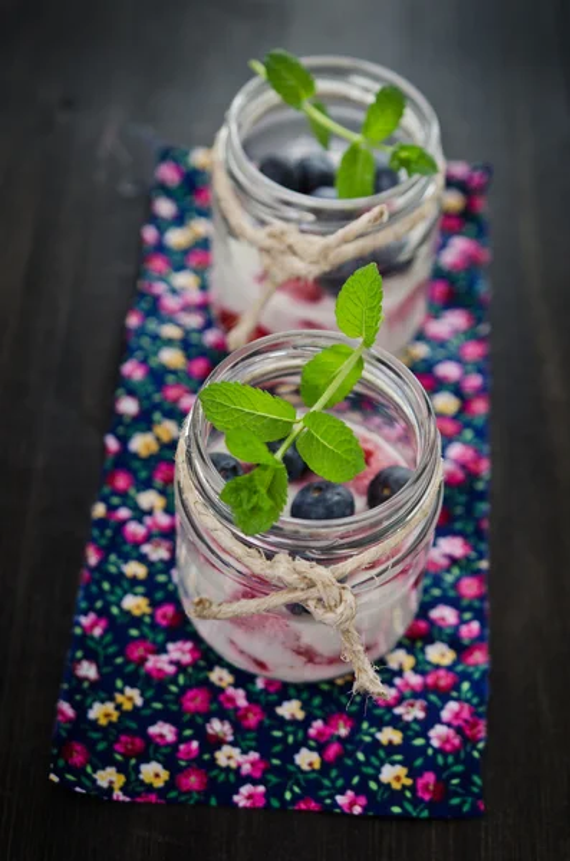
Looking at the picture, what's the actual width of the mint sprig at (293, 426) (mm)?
46 mm
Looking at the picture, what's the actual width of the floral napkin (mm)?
120 mm
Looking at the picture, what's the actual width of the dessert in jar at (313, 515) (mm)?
75 mm
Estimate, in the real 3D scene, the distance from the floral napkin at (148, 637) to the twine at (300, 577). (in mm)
83 mm
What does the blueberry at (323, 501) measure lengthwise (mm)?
17 mm
